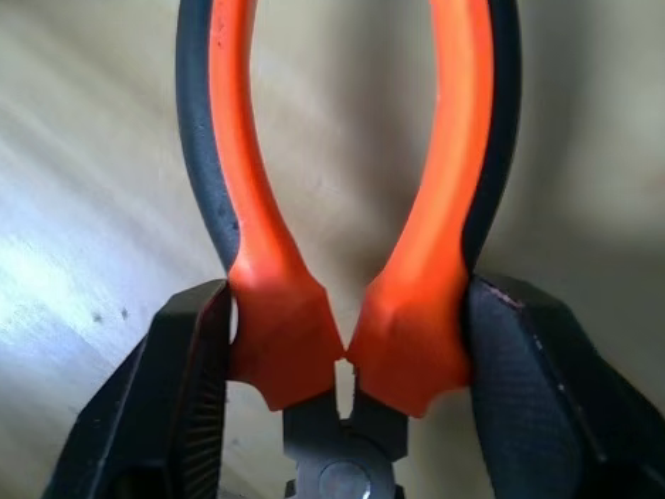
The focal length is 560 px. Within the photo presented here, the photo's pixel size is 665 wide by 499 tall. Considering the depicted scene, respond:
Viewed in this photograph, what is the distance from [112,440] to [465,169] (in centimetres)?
6.2

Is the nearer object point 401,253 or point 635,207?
point 401,253

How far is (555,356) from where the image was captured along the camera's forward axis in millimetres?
70

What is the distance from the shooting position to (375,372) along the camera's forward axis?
0.293 feet

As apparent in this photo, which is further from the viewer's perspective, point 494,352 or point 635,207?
point 635,207

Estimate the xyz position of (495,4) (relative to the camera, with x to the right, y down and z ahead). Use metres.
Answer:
(0.025, -0.037, 0.087)

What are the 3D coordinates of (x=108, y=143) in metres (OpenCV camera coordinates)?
(-0.056, -0.027, 0.136)

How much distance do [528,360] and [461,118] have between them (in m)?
0.037

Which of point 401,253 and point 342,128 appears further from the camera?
point 342,128

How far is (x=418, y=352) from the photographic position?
88mm

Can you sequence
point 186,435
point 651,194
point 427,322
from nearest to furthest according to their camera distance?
point 186,435 < point 427,322 < point 651,194

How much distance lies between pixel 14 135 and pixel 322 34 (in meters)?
0.083

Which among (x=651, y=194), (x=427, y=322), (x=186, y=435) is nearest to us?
(x=186, y=435)

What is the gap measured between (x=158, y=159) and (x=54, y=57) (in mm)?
39

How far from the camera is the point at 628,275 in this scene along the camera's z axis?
0.412 ft

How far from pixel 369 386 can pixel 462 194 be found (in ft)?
0.109

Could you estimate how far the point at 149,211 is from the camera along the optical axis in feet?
0.443

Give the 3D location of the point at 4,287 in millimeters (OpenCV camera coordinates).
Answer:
(-85, 10, 137)

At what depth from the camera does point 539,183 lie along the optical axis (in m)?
0.128

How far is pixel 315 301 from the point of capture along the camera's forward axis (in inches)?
3.48

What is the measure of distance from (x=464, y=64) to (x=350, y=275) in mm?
59

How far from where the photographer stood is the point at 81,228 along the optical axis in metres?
0.137

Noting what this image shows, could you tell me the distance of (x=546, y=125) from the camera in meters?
0.128
